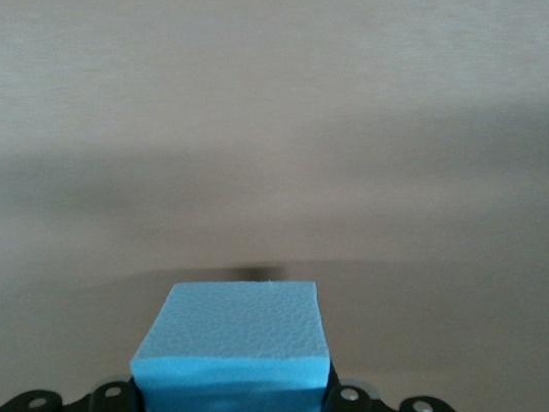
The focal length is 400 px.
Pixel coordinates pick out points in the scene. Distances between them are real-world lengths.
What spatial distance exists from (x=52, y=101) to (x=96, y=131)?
0.02 meters

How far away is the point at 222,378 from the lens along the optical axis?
4.33 inches

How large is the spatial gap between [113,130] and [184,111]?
0.108 feet

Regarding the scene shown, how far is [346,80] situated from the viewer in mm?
169

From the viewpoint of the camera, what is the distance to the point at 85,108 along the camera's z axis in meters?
0.17

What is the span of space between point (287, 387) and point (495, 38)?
0.16m

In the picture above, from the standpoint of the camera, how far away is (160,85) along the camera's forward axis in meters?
0.17

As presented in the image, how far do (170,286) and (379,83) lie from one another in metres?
0.13

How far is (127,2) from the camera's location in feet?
0.53

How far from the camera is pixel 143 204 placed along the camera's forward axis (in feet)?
0.60

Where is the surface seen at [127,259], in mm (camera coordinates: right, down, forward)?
(-71, 26, 189)

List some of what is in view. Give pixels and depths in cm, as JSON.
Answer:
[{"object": "blue block", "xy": [232, 346], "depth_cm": 11.5}]

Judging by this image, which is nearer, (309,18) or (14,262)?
(309,18)

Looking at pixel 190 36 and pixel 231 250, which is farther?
pixel 231 250

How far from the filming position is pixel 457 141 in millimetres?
176

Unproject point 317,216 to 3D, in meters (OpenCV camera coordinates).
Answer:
(0.020, 0.005, 0.184)

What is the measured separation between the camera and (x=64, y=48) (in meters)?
0.17

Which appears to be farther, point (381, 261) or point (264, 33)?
point (381, 261)
